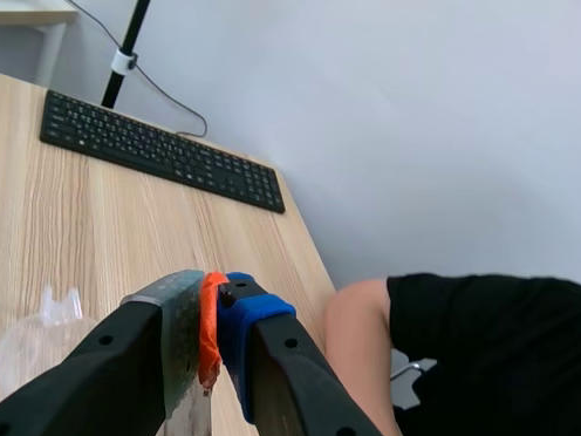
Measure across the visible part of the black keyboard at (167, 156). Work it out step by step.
True size ≈ 40.9 cm
Opposite edges: (43, 115), (280, 193)
Size in pixels = √((280 − 43)² + (193 − 115)²) = 250 px
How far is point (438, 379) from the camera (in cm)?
64.9
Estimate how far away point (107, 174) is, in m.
0.66
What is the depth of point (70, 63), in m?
1.00
